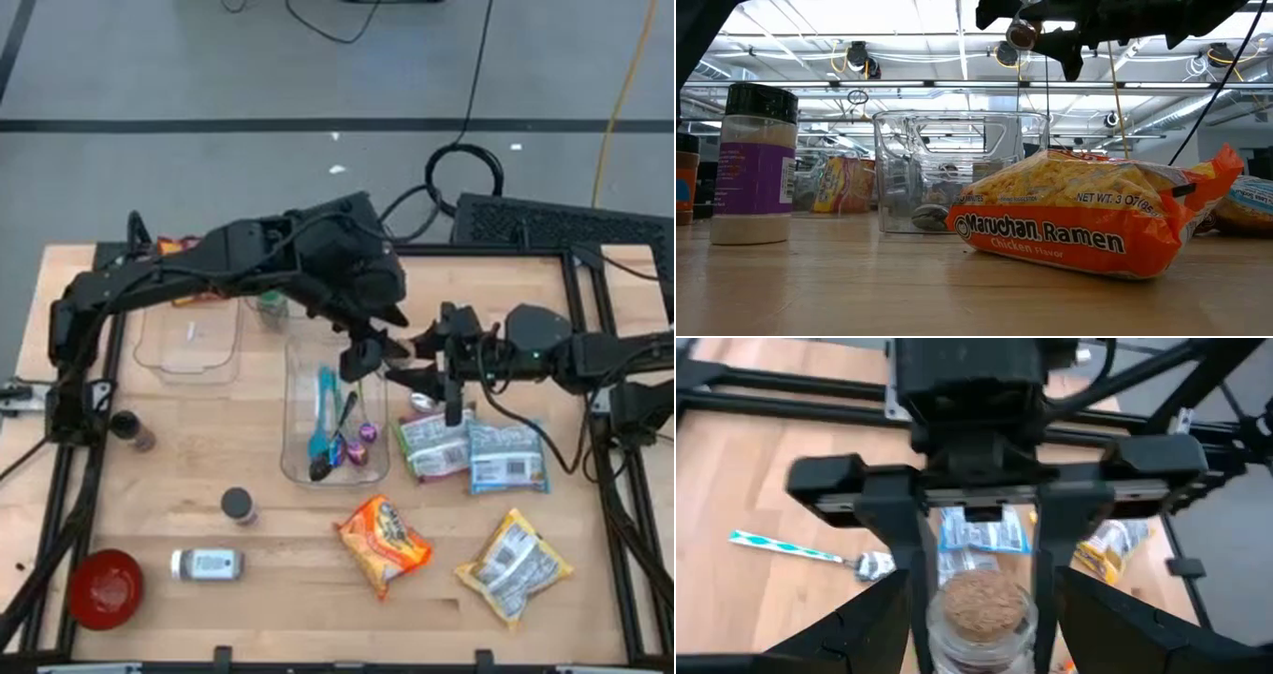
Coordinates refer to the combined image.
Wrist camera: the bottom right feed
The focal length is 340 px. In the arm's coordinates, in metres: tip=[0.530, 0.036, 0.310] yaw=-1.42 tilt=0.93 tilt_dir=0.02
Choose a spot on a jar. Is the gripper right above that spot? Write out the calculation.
Jar: pixel (979, 620)
Going straight down, the gripper lands at: (974, 587)
Gap right in the picture: about 0.001 m
Gap up in the picture: about -0.011 m
Picture right, in the arm's axes = (cos(yaw), sin(yaw)) = (cos(-1.42), sin(-1.42)) = (0.150, -0.989)
Picture up, in the arm's axes = (-sin(yaw), cos(yaw)) = (0.989, 0.150)
Move = gap right * picture right + gap up * picture up = 0.001 * (0.150, -0.989) + (-0.011) * (0.989, 0.150) = (-0.011, -0.003) m
New position = tip + move = (0.530, 0.036) + (-0.011, -0.003) = (0.519, 0.033) m
Distance to move = sqrt((-0.011)^2 + (-0.003)^2) = 0.011 m
Lined up (within 0.02 m)? 0.011 < 0.02, so yes
